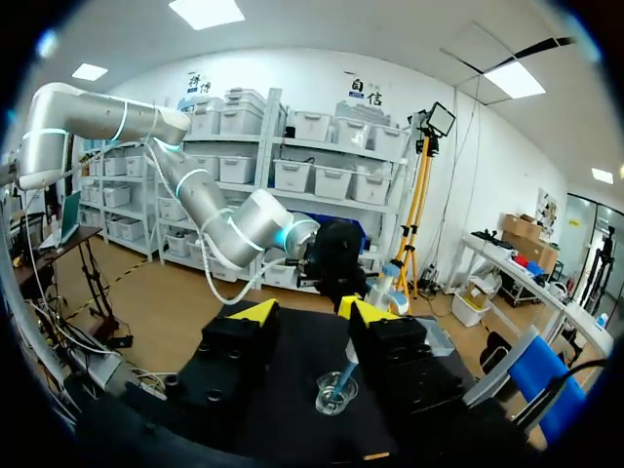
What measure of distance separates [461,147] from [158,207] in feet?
11.496

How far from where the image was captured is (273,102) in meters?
1.403

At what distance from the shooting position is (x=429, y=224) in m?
2.189

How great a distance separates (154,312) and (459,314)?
112.90 inches

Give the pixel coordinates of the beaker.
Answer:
(339, 397)

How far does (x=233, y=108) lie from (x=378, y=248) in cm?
180.1

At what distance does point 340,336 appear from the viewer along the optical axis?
1.611 feet

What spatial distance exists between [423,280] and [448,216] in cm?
85.9

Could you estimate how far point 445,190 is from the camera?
2.077 m

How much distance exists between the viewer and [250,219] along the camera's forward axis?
385 mm

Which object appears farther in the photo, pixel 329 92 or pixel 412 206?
pixel 329 92

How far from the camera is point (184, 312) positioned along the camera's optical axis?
4.251ft

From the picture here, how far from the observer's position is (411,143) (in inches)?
59.11

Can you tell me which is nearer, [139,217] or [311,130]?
[311,130]

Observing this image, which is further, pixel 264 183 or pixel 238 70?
pixel 238 70

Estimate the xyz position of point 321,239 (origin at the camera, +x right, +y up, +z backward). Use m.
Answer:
(0.007, -0.017, -0.302)

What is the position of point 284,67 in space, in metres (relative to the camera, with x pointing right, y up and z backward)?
(-0.354, 1.774, -1.753)

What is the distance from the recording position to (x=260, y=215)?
1.268ft
